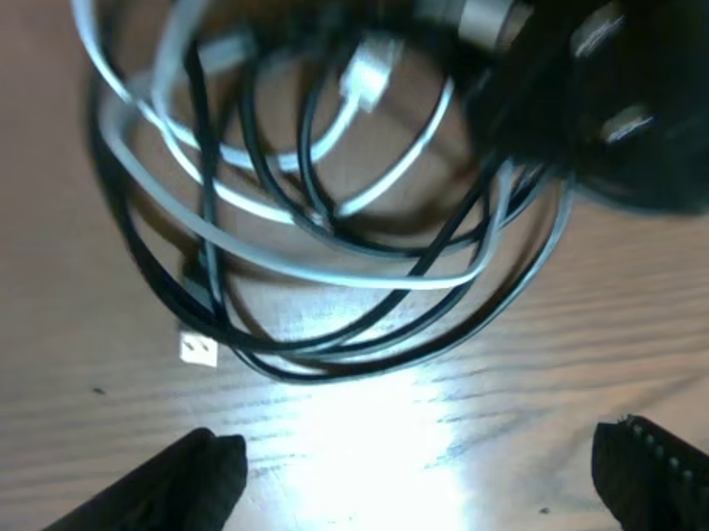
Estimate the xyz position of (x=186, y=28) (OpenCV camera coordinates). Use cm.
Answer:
(-5.3, -7.5, 16.8)

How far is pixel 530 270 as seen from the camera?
19.6cm

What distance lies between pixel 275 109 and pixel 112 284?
0.276 ft

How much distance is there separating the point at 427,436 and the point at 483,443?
2.6 cm

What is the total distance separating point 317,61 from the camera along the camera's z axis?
17.2 centimetres

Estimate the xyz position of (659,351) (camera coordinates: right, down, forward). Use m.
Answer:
(0.138, 0.039, 0.213)

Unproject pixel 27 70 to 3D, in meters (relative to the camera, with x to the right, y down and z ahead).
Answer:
(-0.100, -0.060, 0.169)

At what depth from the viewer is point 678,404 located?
0.729ft

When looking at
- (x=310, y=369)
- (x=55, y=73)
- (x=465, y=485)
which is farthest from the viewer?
(x=465, y=485)

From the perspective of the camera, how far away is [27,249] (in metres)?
0.184

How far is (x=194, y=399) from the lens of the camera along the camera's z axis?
20.4cm

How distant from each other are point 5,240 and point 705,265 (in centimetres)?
26.9

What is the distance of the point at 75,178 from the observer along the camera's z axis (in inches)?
7.02

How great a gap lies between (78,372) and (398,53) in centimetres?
16.3

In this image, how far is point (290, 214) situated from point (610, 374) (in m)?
0.156

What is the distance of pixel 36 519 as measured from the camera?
214 mm

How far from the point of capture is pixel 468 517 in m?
0.231

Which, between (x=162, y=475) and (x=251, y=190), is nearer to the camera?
(x=162, y=475)

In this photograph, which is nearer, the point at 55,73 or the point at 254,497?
the point at 55,73

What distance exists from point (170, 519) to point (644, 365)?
210 mm

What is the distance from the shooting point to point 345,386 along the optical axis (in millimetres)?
207

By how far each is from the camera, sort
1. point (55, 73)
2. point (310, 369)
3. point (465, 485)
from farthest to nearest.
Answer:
point (465, 485) > point (310, 369) > point (55, 73)

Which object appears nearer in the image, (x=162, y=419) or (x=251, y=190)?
(x=251, y=190)
